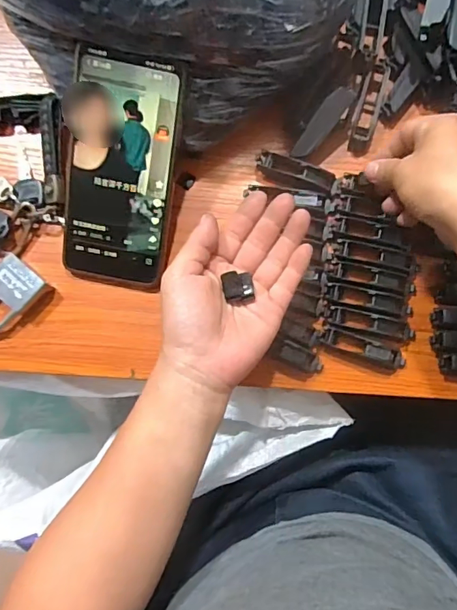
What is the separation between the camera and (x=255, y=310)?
330mm

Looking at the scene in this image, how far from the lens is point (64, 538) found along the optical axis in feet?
0.997

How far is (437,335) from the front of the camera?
371 mm

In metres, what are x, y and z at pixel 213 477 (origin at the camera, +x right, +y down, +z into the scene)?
(-0.012, 0.150, 0.407)

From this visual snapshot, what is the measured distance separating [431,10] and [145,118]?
0.238 meters

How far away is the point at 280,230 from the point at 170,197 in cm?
9.3

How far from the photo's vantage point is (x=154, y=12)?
325 millimetres

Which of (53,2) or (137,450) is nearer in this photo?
(137,450)

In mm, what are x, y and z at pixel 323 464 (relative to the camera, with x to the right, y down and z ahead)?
(92, 155, 444)

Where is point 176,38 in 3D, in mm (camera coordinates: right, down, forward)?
(-33, -180, 335)

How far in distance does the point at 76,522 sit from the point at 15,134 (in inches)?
12.39

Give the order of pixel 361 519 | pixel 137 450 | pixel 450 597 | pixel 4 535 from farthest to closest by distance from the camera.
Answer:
pixel 4 535 > pixel 361 519 > pixel 450 597 > pixel 137 450

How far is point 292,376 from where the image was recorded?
15.15 inches

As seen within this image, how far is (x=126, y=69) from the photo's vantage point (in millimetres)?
353

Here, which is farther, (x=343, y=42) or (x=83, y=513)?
(x=343, y=42)

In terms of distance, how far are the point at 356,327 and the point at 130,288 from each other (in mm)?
189

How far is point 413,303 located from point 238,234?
0.166 m

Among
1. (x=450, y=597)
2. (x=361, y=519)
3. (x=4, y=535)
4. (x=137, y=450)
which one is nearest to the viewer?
(x=137, y=450)

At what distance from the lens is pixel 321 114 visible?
0.387m

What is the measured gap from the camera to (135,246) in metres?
0.385

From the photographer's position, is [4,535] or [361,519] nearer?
[361,519]

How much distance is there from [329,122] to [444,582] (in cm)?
38.1

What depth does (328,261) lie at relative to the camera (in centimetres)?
38.9
